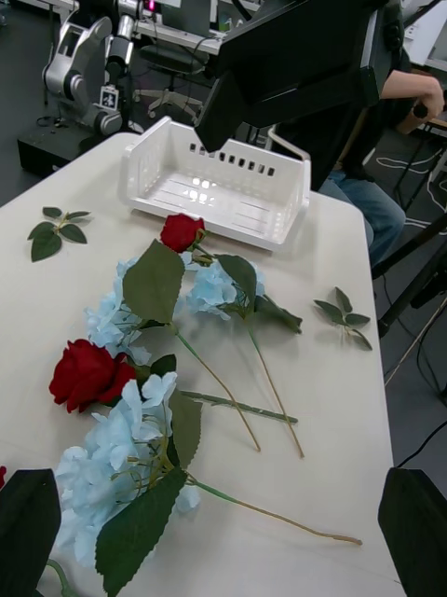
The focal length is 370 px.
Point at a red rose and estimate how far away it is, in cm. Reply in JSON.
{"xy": [83, 374], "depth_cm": 39.6}
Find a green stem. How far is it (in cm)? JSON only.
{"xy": [214, 401], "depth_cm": 47.8}
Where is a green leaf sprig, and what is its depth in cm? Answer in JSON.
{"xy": [46, 239], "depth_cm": 62.9}
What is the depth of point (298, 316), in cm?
63.8
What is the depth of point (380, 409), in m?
0.531
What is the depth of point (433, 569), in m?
0.079
